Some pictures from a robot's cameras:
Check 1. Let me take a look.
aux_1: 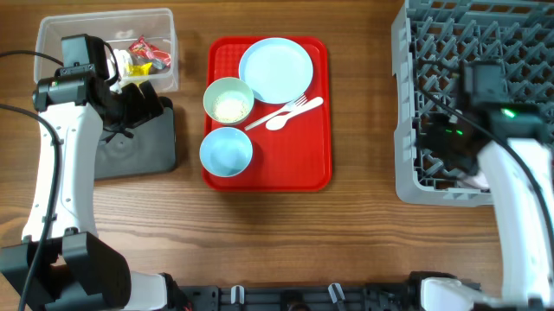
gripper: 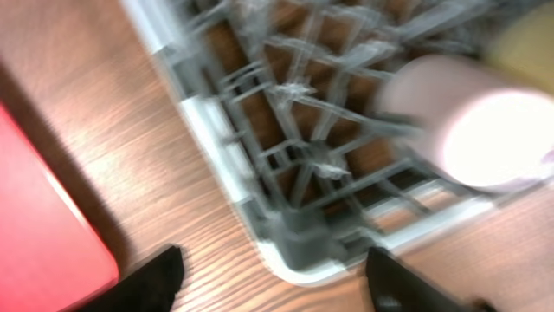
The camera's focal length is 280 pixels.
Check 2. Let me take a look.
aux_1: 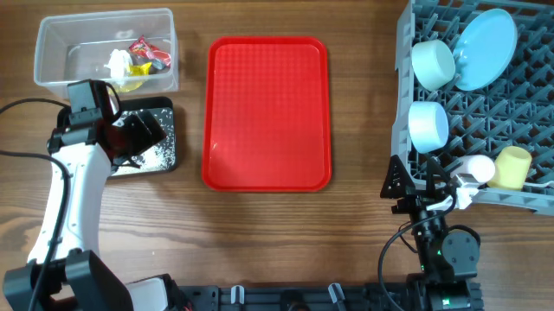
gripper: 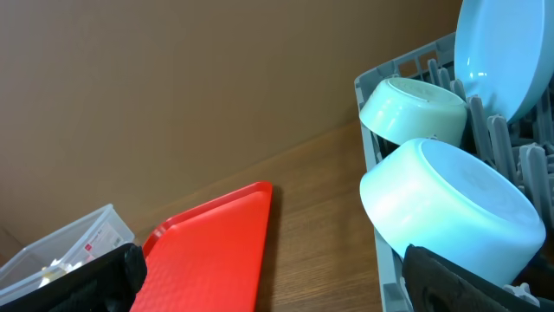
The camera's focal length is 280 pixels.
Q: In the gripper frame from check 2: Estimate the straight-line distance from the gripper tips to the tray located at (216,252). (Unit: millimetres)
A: 382
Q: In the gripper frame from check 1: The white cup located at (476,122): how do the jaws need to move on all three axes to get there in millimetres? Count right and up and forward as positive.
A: 102, 28, 64
